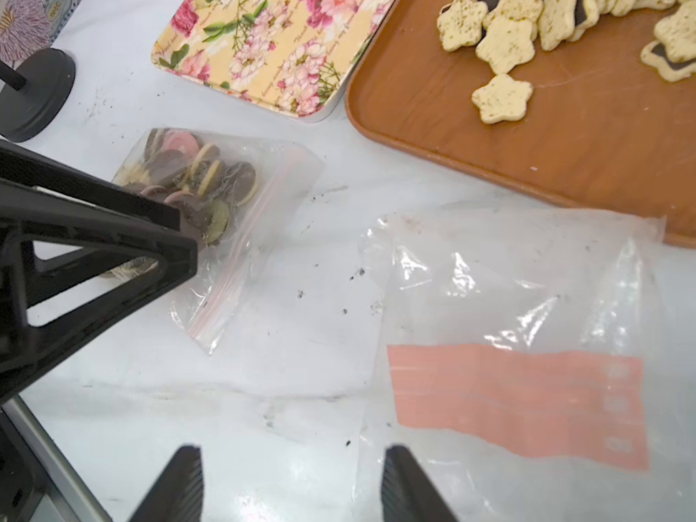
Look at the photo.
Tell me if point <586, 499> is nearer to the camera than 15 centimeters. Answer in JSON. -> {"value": false}
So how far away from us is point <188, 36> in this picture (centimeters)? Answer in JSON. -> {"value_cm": 40.4}
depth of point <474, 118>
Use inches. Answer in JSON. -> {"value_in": 10.8}
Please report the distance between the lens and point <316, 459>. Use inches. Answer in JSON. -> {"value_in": 9.7}
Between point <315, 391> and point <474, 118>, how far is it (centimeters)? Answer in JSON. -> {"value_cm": 17.3}
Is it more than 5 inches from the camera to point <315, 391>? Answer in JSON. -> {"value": true}
